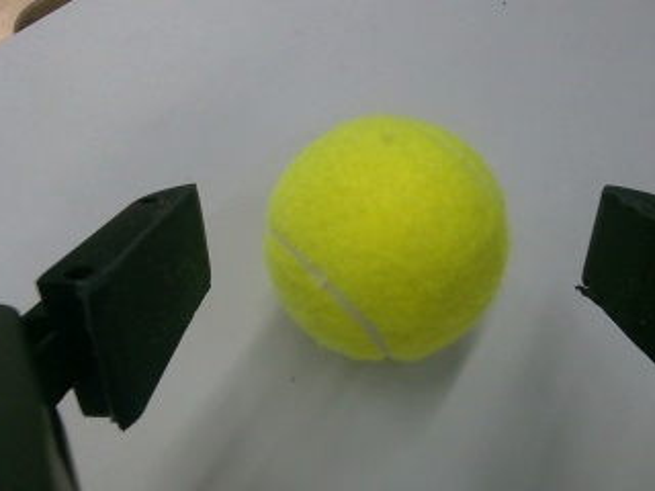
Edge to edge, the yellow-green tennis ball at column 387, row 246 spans 5.9 centimetres.
